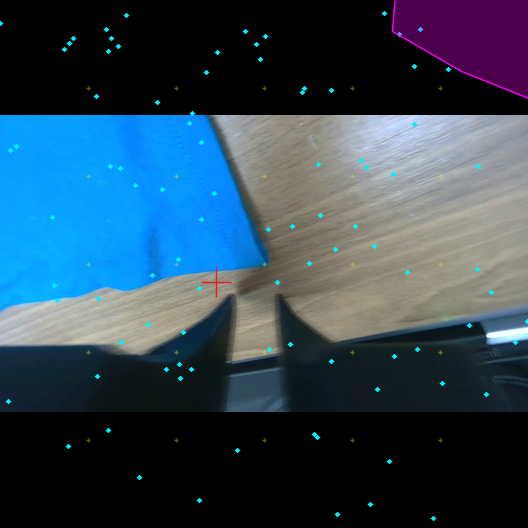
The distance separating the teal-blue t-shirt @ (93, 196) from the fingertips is 9.6 cm.
